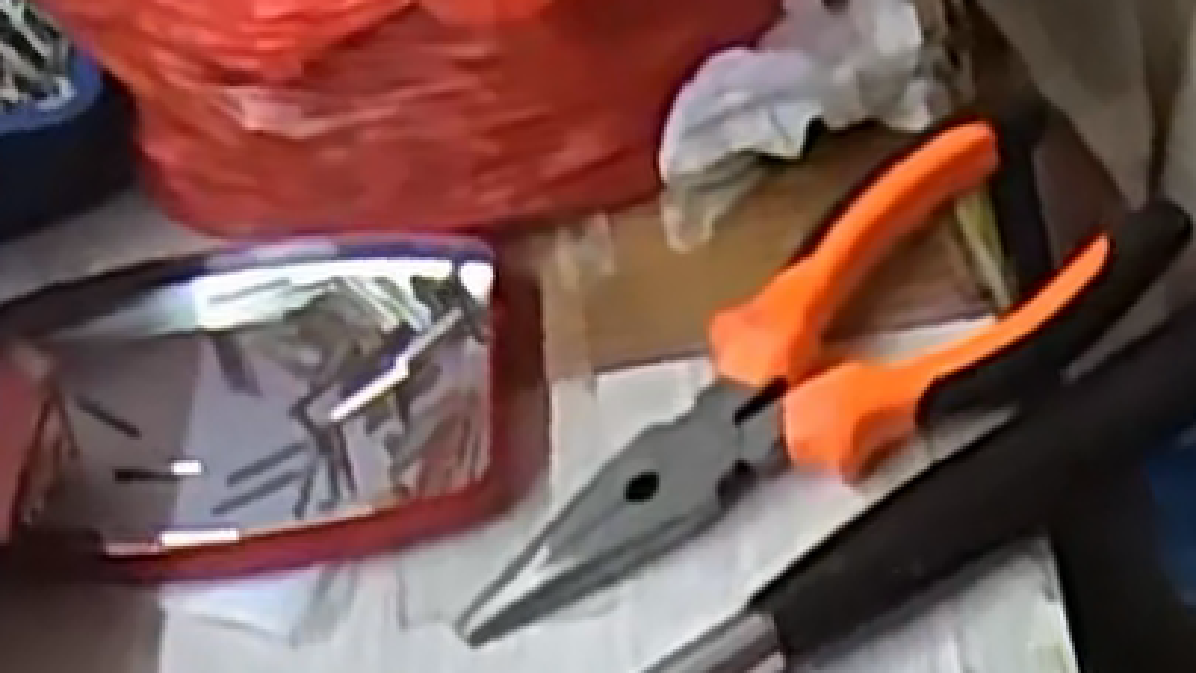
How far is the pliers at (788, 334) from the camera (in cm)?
44.8
